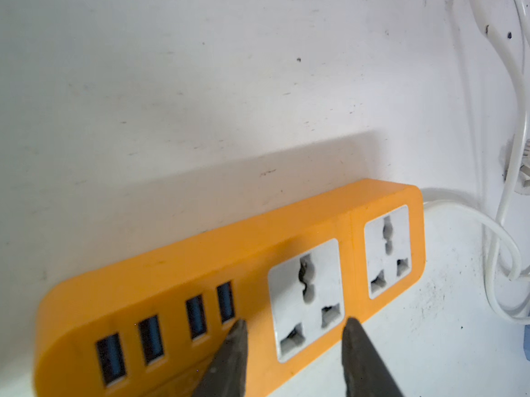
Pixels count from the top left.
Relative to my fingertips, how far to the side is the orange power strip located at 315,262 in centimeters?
right by 0.7 cm

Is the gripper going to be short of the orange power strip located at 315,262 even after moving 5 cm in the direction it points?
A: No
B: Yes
A

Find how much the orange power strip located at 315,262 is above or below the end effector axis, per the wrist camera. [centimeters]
up by 0.5 cm

